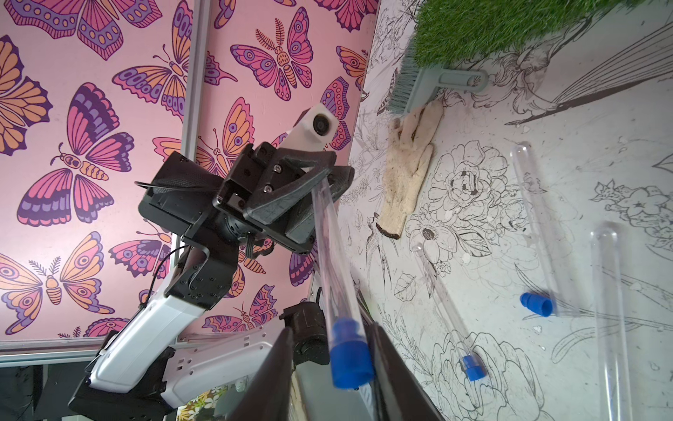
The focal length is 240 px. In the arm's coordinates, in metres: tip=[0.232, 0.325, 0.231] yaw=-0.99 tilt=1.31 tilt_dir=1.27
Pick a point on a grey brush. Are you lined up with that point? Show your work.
Grey brush: at (430, 86)
Spot straight below the gripper: (609, 329)
Offset right in the picture ≈ -0.098 m
Offset up in the picture ≈ 0.310 m
Picture right, in the arm's axes = (cos(yaw), sin(yaw)) = (cos(-0.99), sin(-0.99)) = (0.549, -0.836)
Picture up, in the arm's axes = (-sin(yaw), cos(yaw)) = (0.836, 0.549)
Move = offset right × picture right + offset up × picture up = -0.098 × (0.549, -0.836) + 0.310 × (0.836, 0.549) = (0.205, 0.252) m
Target = tip + move = (0.232, 0.325) + (0.205, 0.252) = (0.437, 0.577) m
Length of the move = √(0.205² + 0.252²) = 0.325 m
Lined up (within 0.02 m)? 0.325 ≥ 0.02, so no
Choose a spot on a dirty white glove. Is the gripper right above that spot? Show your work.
Dirty white glove: at (410, 174)
Spot straight below the gripper: (609, 329)
Offset right in the picture ≈ -0.160 m
Offset up in the picture ≈ 0.196 m
Picture right, in the arm's axes = (cos(yaw), sin(yaw)) = (cos(-0.99), sin(-0.99)) = (0.549, -0.836)
Picture up, in the arm's axes = (-sin(yaw), cos(yaw)) = (0.836, 0.549)
Move = offset right × picture right + offset up × picture up = -0.160 × (0.549, -0.836) + 0.196 × (0.836, 0.549) = (0.076, 0.241) m
Target = tip + move = (0.232, 0.325) + (0.076, 0.241) = (0.308, 0.566) m
Length of the move = √(0.076² + 0.241²) = 0.253 m
Lined up (within 0.02 m)? 0.253 ≥ 0.02, so no
